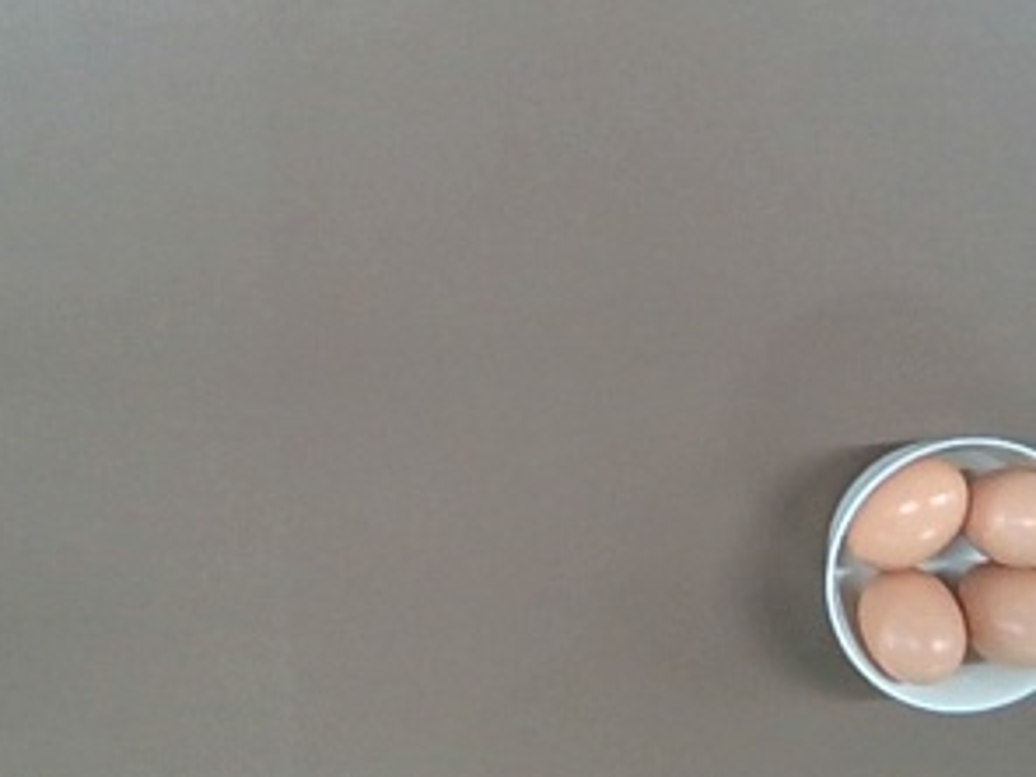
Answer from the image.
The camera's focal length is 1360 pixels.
The egg at (908, 614) — how wide is it in reality in cm? No need to be exact.
4
